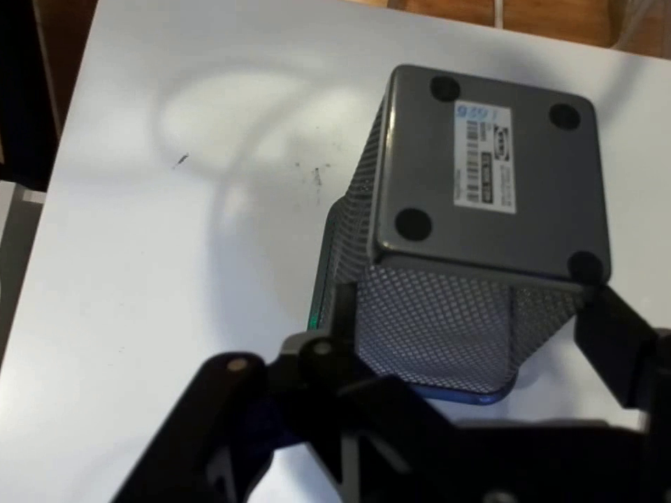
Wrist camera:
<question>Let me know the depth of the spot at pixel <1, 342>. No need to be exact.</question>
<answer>569 millimeters</answer>
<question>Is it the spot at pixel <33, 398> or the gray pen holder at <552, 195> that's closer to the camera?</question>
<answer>the gray pen holder at <552, 195></answer>
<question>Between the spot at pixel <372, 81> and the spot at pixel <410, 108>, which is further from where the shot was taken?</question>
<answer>the spot at pixel <372, 81></answer>
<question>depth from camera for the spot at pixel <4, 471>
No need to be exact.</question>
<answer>257 millimeters</answer>
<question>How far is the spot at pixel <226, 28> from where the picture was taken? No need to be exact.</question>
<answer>288 millimeters</answer>
